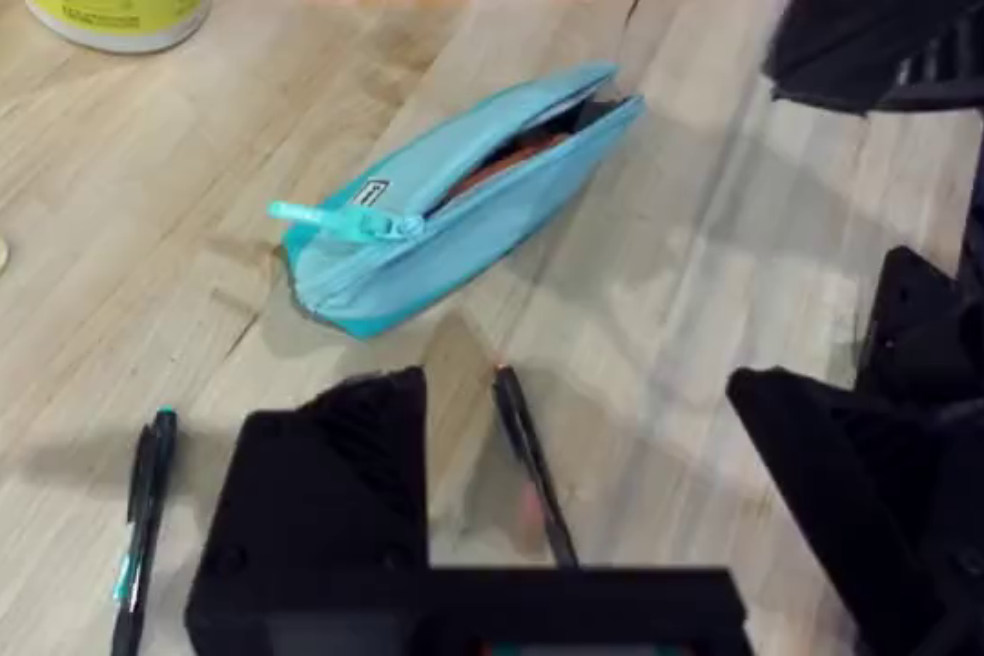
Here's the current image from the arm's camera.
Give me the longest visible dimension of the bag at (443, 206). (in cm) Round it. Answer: 22
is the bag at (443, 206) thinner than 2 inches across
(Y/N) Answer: N.
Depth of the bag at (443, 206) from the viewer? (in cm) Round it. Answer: 32
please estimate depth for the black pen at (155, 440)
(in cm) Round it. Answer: 33
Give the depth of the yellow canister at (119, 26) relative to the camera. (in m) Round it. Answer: 0.36
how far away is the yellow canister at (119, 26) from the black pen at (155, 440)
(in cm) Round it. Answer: 23
